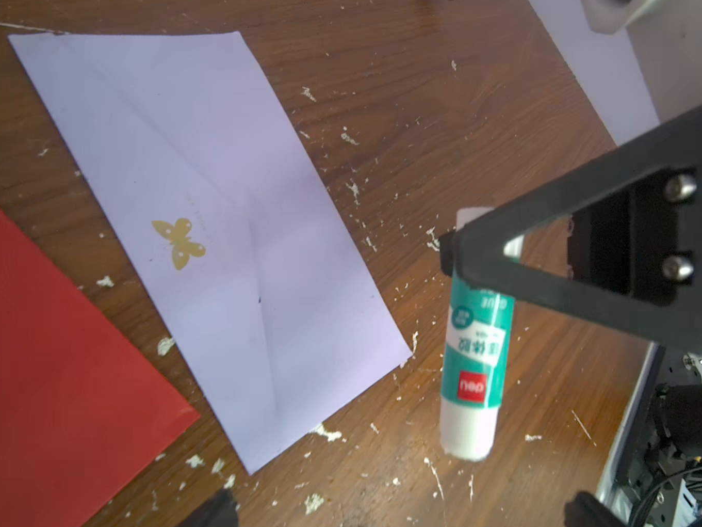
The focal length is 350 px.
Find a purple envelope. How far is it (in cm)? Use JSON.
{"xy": [203, 222], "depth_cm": 18.1}
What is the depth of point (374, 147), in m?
0.252
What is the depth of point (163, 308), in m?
0.162
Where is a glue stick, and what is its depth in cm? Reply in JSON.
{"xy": [472, 362], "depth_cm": 12.3}
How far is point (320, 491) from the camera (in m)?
0.179
